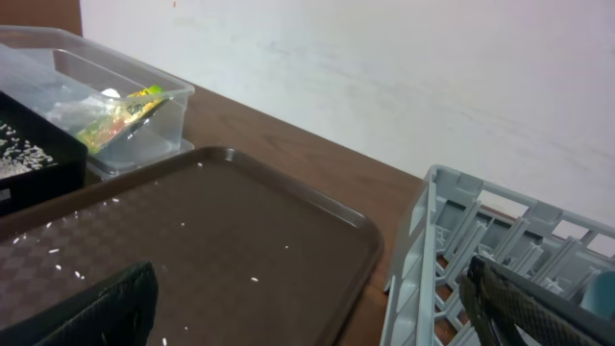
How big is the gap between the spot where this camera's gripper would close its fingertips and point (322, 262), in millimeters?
256

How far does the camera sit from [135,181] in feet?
1.245

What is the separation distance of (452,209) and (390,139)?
207 millimetres

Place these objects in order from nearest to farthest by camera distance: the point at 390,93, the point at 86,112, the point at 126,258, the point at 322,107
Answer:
the point at 126,258 < the point at 86,112 < the point at 390,93 < the point at 322,107

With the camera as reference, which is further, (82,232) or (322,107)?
(322,107)

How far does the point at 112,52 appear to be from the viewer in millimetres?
498

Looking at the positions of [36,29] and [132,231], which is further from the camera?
[36,29]

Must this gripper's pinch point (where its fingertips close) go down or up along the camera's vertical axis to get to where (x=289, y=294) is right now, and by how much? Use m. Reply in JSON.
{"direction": "down", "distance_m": 0.082}

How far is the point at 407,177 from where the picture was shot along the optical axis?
0.577 meters

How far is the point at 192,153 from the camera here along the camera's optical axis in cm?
45.0

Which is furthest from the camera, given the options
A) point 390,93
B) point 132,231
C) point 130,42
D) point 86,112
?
point 130,42

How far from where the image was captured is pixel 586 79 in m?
0.436

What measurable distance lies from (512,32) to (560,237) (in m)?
0.298

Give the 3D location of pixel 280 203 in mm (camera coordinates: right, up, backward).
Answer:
(-33, -42, -417)

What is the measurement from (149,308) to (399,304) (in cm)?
21.1

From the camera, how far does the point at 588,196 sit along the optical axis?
475 mm

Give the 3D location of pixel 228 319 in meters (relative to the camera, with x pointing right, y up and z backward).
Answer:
(-0.064, -0.124, -0.260)

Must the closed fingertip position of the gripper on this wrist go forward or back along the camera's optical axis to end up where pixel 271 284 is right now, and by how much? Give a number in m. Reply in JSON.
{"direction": "forward", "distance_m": 0.206}

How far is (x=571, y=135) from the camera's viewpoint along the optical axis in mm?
462

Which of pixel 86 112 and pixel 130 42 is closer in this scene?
pixel 86 112

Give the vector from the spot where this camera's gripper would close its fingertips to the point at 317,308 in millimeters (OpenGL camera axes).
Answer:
(12, -92, -195)

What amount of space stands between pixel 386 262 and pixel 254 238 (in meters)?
0.157

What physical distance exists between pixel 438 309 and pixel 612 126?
384mm

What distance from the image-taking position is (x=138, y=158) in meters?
0.408

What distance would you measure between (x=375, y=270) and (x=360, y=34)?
0.408 metres

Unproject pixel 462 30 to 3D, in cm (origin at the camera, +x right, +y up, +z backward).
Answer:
(24.7, 22.1, -48.3)

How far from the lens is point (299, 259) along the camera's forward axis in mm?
337
